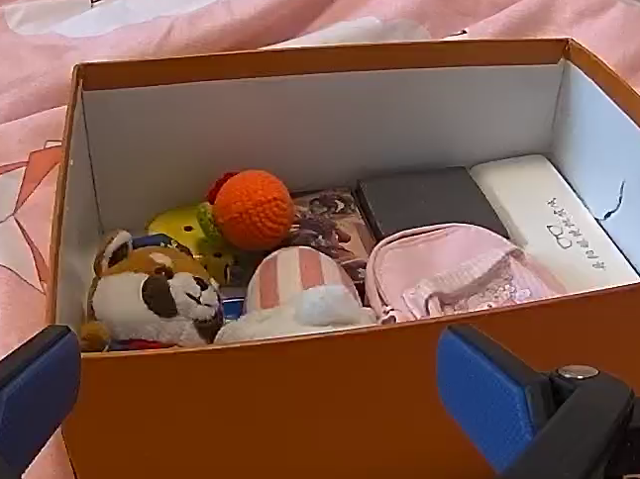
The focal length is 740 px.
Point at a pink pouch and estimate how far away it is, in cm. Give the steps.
Position in the image: (464, 278)
Edge pixels: (368, 282), (527, 256)
Apparent size = sqrt((527 - 368)^2 + (282 - 256)^2) = 161 px
True size: about 7.7 cm
Depth = focal length * true size / apparent size = 740 * 7.7 / 161 = 35.4 cm
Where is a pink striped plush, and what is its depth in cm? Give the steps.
Position in the image: (295, 286)
Edge pixels: (250, 284), (336, 263)
Apparent size = sqrt((336 - 250)^2 + (284 - 263)^2) = 89 px
True size: about 4.0 cm
Depth = focal length * true size / apparent size = 740 * 4.0 / 89 = 33.3 cm
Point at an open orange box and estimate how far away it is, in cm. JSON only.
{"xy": [256, 420], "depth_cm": 23.8}
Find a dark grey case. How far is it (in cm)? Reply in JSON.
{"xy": [429, 199], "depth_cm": 42.4}
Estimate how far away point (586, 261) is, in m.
0.38
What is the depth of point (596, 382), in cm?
9.5
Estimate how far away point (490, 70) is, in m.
0.43
